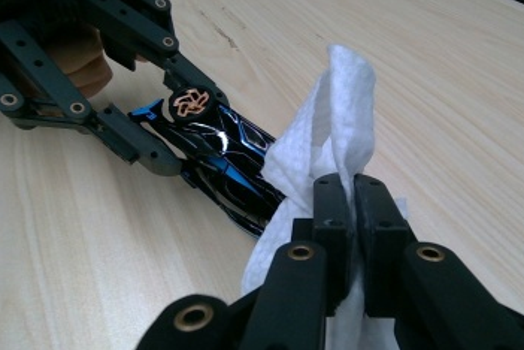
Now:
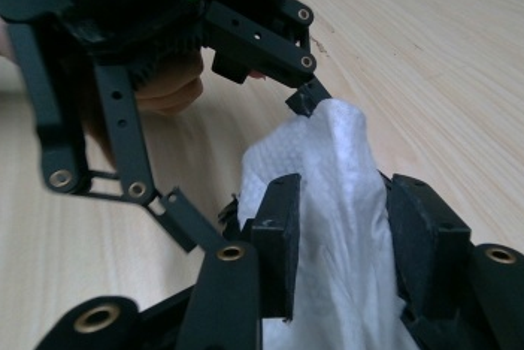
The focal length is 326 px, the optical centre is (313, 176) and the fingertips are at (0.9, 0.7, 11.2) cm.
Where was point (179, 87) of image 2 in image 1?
[83, 65]
